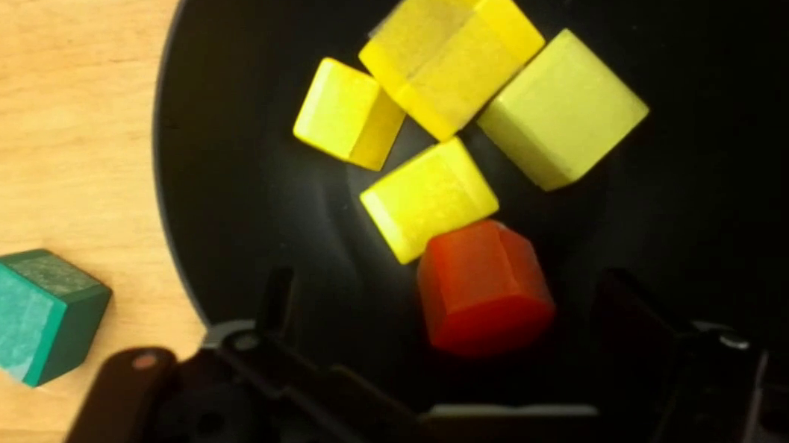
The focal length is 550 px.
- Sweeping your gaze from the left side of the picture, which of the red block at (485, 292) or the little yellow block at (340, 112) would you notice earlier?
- the little yellow block
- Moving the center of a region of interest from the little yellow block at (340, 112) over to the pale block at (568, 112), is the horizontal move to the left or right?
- right
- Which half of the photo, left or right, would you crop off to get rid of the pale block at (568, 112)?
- right
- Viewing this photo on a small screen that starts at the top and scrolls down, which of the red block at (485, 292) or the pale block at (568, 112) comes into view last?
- the red block
